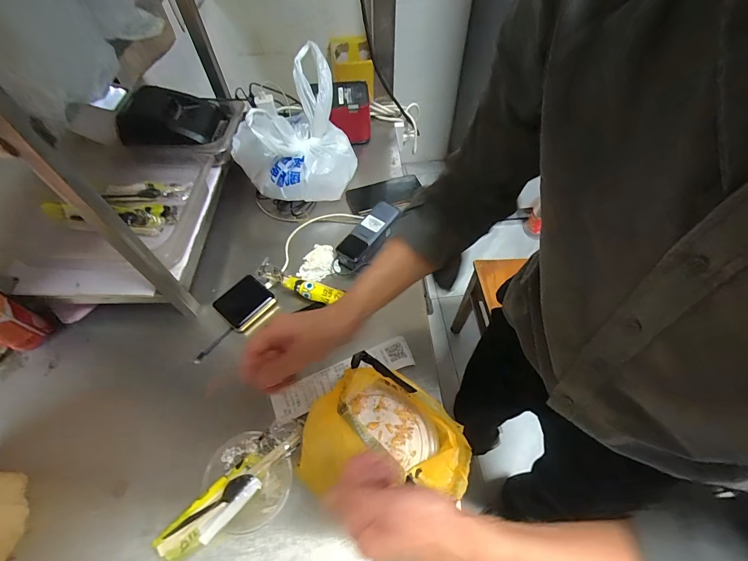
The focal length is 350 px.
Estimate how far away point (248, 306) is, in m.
0.628
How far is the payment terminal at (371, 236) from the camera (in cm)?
70.2
